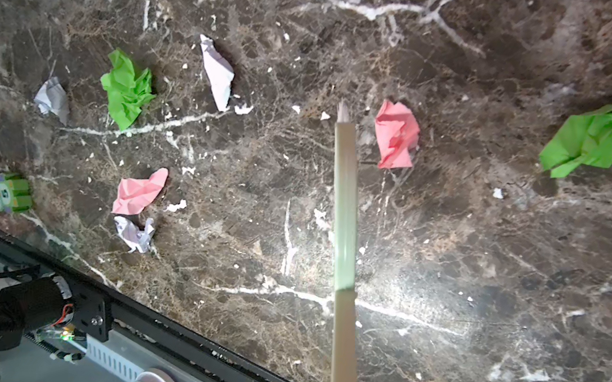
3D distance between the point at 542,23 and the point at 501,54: 2.6cm
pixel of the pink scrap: 395,135
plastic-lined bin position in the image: no plastic-lined bin in view
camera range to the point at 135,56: 40.5cm
